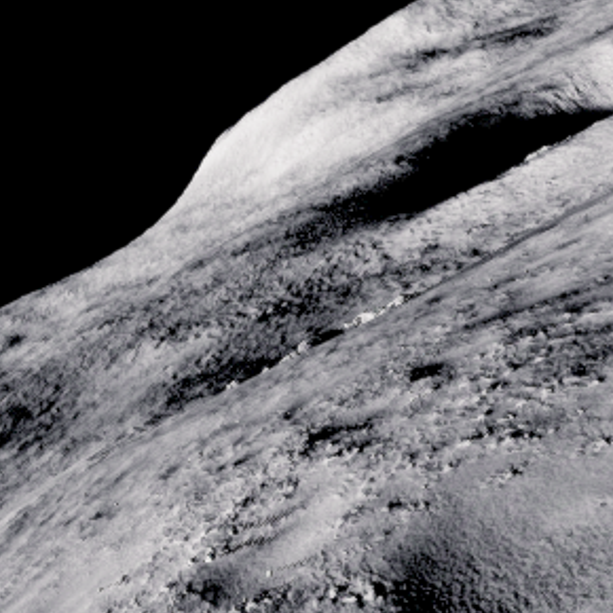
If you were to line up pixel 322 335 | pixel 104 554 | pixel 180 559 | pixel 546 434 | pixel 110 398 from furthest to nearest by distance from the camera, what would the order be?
pixel 110 398 > pixel 322 335 > pixel 104 554 > pixel 180 559 > pixel 546 434

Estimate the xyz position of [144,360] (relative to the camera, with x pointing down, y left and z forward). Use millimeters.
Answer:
(5529, 16069, 64663)

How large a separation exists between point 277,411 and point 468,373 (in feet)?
12.6

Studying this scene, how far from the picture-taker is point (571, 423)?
314 cm

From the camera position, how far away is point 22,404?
6985cm

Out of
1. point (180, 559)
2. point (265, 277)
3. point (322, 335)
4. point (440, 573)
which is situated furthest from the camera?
point (265, 277)

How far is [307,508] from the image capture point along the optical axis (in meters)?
3.85

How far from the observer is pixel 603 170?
43.0 m

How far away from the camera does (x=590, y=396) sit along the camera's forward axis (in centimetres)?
336

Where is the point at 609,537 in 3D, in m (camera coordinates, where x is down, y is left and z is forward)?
(0.71, -0.90, 2.11)

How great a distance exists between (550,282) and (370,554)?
4807mm

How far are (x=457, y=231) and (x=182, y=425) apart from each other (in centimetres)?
4251

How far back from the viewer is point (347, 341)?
1220 cm

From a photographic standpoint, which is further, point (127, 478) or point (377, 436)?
point (127, 478)

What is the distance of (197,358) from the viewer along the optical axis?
5251cm

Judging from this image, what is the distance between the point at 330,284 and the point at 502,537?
54.9m

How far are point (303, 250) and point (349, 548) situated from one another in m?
78.8

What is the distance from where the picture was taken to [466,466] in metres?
3.24

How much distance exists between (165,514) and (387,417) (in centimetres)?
255

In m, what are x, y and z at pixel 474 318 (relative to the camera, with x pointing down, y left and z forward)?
(0.17, -1.67, 7.22)

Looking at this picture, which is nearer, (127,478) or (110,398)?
(127,478)

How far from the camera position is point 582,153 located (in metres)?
51.1

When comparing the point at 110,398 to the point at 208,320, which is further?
the point at 208,320
